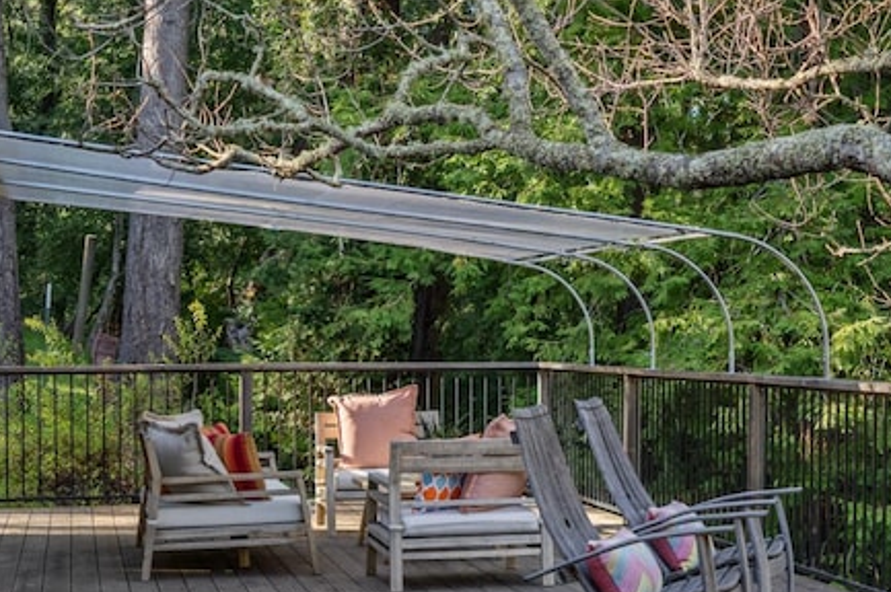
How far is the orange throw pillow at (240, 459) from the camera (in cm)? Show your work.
Edges: (231, 433), (254, 493)
Actual size ~ 35.7 cm
Apparent size = sqrt((254 - 231)**2 + (493 - 433)**2) = 64 px
Focal length ~ 1550 px
Depth = focal length * actual size / apparent size = 1550 * 35.7 / 64 = 864.6 cm
